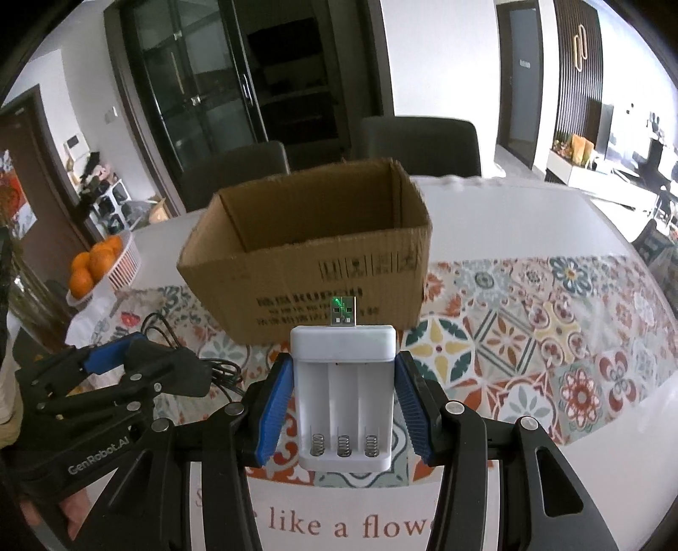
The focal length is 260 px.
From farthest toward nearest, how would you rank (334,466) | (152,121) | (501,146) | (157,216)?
1. (501,146)
2. (157,216)
3. (152,121)
4. (334,466)

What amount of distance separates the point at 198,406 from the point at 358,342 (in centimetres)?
27.6

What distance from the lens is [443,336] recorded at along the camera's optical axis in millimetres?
293

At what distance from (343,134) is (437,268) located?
4.656 ft

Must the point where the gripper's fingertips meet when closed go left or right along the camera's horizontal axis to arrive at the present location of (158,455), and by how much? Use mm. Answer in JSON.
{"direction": "left", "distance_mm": 53}

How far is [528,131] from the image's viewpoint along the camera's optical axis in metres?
2.20

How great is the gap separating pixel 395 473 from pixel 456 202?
1.594ft

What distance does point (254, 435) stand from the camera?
67mm

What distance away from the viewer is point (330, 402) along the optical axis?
11.1 cm

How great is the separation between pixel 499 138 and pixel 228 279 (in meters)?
3.87

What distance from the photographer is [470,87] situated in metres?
0.92

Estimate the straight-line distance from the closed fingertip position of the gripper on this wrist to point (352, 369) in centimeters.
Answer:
1.7

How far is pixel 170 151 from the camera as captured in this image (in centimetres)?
128.0

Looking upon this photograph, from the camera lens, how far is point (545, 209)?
43.5 cm

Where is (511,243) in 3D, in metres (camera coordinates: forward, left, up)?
(0.379, -0.292, 0.083)

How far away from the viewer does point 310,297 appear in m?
0.25

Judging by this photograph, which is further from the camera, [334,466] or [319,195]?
[319,195]

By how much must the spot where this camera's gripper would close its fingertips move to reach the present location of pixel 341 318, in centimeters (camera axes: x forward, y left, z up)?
(0.3, 0.2, 2.3)

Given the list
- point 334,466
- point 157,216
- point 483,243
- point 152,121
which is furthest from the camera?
point 157,216

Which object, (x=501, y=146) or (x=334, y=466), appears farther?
(x=501, y=146)

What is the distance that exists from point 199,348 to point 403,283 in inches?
11.51

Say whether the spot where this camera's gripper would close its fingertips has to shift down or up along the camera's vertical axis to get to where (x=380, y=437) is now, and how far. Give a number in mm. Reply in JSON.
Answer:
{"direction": "down", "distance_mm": 29}

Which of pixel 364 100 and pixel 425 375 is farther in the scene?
pixel 364 100

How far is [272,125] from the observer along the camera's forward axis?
8.637 feet

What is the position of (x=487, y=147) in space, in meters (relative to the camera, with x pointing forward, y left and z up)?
(1.181, -0.843, 0.842)

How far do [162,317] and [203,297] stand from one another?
23.0 cm

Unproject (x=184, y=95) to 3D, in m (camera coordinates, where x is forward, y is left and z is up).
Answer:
(1.016, 0.952, 1.183)
